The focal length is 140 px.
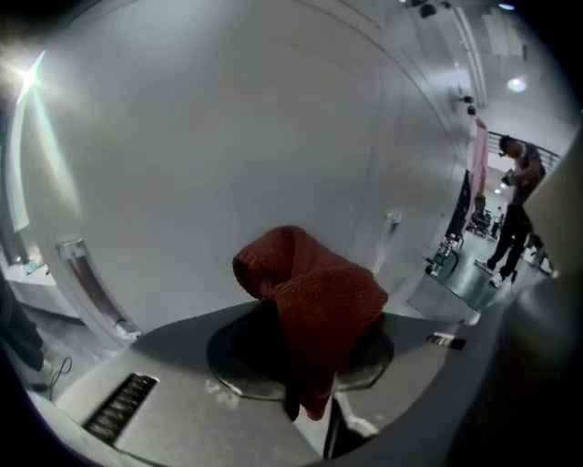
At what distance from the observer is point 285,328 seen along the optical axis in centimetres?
7.6

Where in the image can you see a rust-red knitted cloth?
(314, 293)
